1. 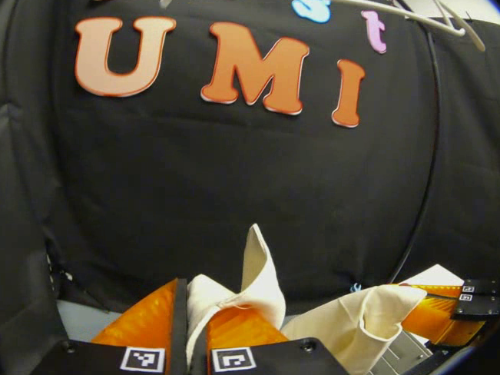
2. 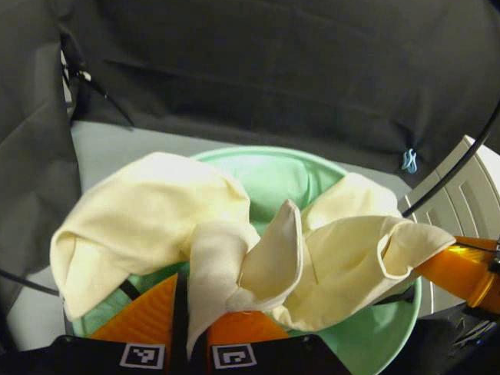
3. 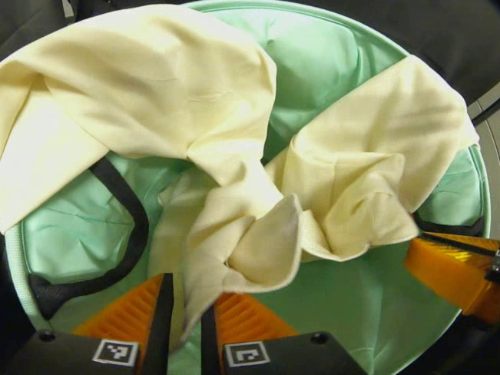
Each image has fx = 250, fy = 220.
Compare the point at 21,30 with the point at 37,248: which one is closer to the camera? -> The point at 37,248.
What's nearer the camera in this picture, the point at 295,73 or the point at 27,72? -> The point at 27,72.
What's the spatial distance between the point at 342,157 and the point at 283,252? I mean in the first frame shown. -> 50.7 cm.
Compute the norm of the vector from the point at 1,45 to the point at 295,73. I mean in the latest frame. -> 62.6 cm.
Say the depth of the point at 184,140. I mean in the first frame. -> 74.7 cm.
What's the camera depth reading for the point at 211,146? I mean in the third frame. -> 16.2 cm.
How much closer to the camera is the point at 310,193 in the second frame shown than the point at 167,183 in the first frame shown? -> 46.0 cm.
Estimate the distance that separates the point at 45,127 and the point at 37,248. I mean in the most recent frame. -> 7.3 cm.
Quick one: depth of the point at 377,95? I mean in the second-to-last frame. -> 81.5 cm.
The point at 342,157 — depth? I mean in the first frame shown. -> 91.1 cm.
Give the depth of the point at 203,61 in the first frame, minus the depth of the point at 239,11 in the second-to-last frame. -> 11.0 cm.
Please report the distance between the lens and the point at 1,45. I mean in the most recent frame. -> 23.2 cm.
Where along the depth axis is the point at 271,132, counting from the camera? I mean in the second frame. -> 98.7 cm.
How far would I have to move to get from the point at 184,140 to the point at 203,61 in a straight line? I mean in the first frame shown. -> 29.8 cm.
